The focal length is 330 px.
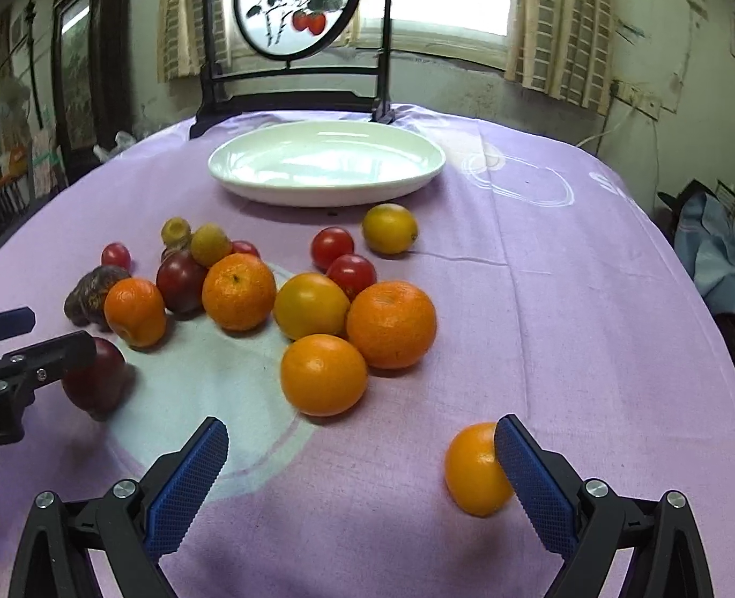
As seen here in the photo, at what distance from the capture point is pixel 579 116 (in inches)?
32.23

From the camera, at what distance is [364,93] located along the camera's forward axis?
1014 millimetres

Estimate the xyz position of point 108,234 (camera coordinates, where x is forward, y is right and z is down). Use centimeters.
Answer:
(26.4, -27.0, -7.5)

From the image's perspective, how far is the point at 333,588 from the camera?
90 mm

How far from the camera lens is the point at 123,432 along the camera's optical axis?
0.419 ft

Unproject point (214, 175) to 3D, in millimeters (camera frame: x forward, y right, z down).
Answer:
(266, -139, -116)

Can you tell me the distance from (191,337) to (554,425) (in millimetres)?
211

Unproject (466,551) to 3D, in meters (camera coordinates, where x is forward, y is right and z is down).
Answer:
(0.102, 0.042, 0.102)

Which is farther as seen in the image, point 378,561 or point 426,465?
point 426,465

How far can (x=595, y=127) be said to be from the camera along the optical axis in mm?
813

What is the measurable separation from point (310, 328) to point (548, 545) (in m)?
0.140

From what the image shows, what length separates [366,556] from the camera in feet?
0.332

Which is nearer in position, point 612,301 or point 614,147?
point 612,301

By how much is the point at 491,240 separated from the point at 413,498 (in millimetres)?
215

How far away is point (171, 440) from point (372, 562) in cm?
10.9

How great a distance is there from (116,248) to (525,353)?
308 mm

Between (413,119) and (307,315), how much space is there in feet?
1.677

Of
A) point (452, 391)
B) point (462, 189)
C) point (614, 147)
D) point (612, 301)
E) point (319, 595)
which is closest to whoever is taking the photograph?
point (319, 595)

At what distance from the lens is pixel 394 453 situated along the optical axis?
13.6cm

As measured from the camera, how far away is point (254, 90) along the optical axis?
42.07 inches

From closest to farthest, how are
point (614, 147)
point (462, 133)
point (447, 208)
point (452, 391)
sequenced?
1. point (452, 391)
2. point (447, 208)
3. point (462, 133)
4. point (614, 147)

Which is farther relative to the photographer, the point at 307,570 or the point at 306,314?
the point at 306,314

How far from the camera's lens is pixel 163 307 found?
6.60 inches
